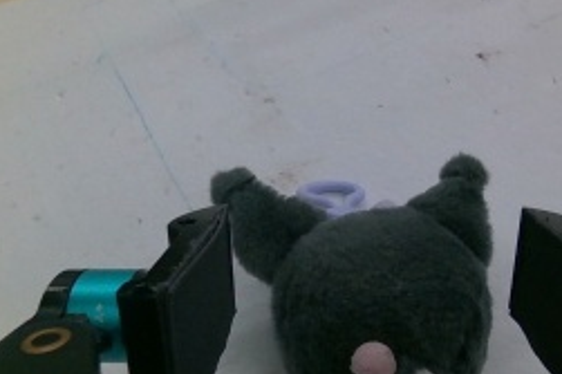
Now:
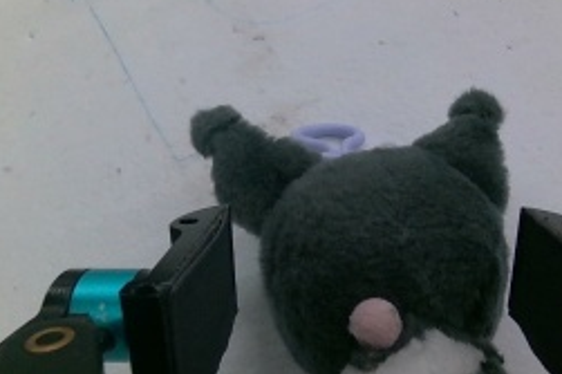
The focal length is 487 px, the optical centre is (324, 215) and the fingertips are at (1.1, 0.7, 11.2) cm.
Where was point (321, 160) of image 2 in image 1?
[326, 217]
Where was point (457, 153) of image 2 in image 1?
[447, 212]
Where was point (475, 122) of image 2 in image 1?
[463, 183]
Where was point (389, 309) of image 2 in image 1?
[385, 352]
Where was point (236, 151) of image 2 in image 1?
[251, 208]
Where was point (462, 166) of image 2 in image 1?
[450, 224]
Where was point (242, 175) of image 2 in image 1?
[257, 231]
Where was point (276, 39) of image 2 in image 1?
[284, 101]
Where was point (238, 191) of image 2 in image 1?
[253, 245]
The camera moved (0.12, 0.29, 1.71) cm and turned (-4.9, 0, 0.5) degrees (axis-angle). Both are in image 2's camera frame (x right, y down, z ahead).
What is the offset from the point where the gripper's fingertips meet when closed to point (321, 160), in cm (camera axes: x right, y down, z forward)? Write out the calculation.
Same point in image 1: (326, 217)
Lens distortion: small, but the parallax is too slight for a reliable depth
Depth by eye ≈ 12.7 cm
Right of the camera = (x - centre x) × depth / focal length = (321 - 324) × 12.7 / 487 = -0.1 cm
Down from the camera = (y - centre y) × depth / focal length = (160 - 215) × 12.7 / 487 = -1.4 cm
From the fingertips = (right, down, depth) - fingertips = (-0.1, -1.4, 12.7) - (1.1, 0.7, 11.2) = (-1.2, -2.1, 1.5) cm
Between the fingers? no
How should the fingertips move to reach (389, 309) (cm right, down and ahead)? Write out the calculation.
Same point in image 1: (385, 352)
Lens distortion: small
Without the rotation = (385, 352) rotated by (4.9, 0, -0.5) degrees = (385, 307)
Shift in x = 385 - 389 = -4 px, too small to triangulate
Depth by eye ≈ 9.5 cm
Right of the camera = (x - centre x) × depth / focal length = (389 - 324) × 9.5 / 487 = 1.3 cm
Down from the camera = (y - centre y) × depth / focal length = (309 - 215) × 9.5 / 487 = 1.8 cm
From the fingertips = (right, down, depth) - fingertips = (1.3, 1.8, 9.5) - (1.1, 0.7, 11.2) = (0.2, 1.1, -1.7) cm
Between the fingers? yes
